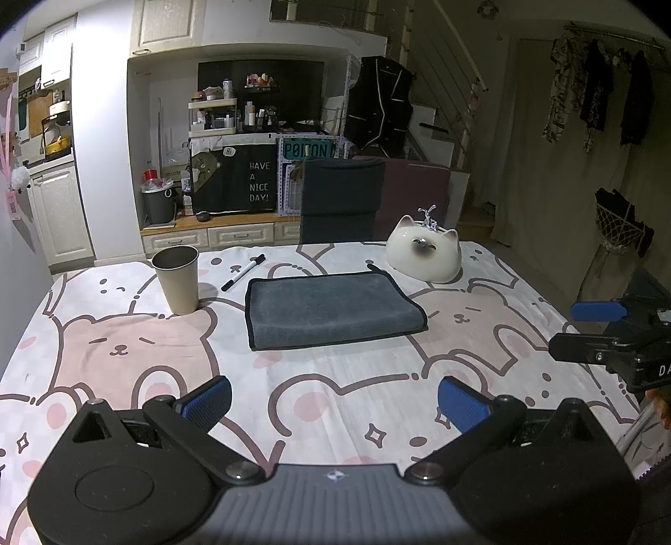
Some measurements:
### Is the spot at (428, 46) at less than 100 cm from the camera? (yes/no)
no

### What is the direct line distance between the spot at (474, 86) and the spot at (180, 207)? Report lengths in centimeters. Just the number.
250

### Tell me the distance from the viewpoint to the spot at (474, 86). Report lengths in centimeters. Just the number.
186

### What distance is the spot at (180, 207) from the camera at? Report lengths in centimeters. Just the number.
210

